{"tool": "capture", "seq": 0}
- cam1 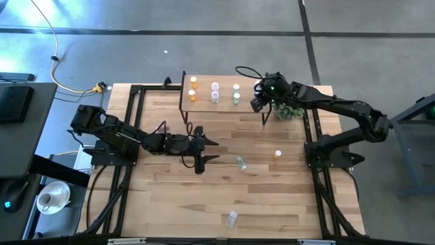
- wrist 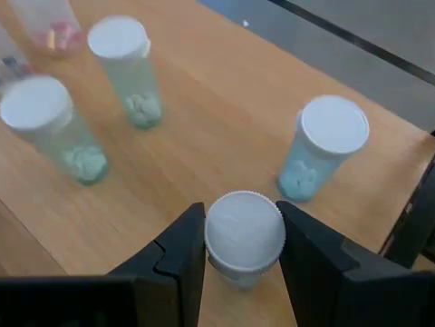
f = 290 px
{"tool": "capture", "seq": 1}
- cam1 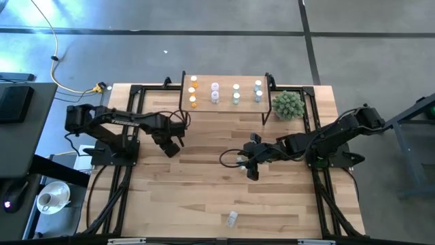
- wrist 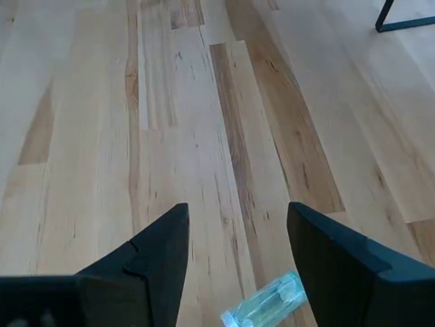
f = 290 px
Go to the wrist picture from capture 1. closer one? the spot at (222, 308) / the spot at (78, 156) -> The spot at (222, 308) is closer to the camera.
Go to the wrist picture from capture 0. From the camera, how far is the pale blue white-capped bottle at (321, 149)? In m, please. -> Roughly 0.107 m from the viewpoint.
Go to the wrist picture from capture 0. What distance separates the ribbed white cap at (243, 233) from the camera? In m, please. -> I'd estimate 0.092 m.
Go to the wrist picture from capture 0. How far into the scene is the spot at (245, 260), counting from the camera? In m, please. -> Looks like 0.088 m.
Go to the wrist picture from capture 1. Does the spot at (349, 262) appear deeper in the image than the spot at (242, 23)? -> No.
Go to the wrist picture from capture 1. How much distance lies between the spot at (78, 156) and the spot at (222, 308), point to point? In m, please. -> Estimated: 0.197 m.
